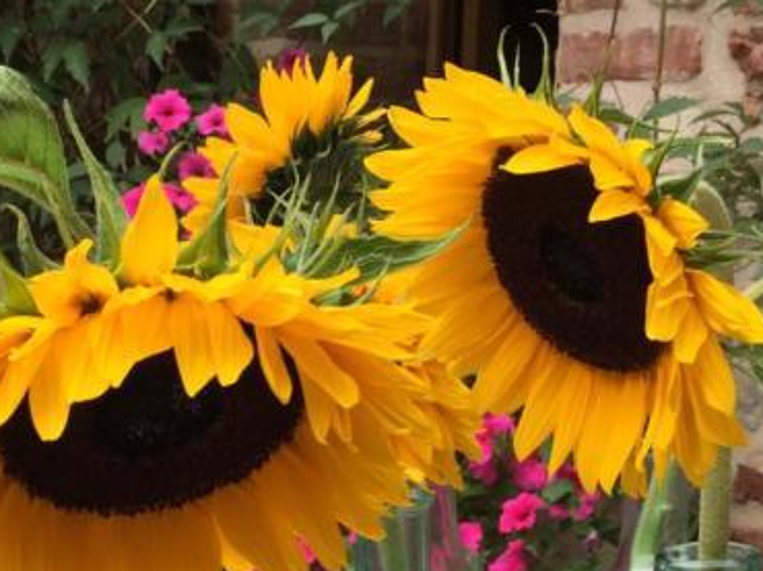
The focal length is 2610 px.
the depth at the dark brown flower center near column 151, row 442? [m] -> approximately 0.652 metres
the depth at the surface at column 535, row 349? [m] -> approximately 0.749 metres
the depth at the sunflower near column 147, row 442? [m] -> approximately 0.652 metres
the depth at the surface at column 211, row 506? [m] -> approximately 0.655 metres
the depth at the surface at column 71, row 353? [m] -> approximately 0.594 metres
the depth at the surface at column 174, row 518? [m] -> approximately 0.651 metres
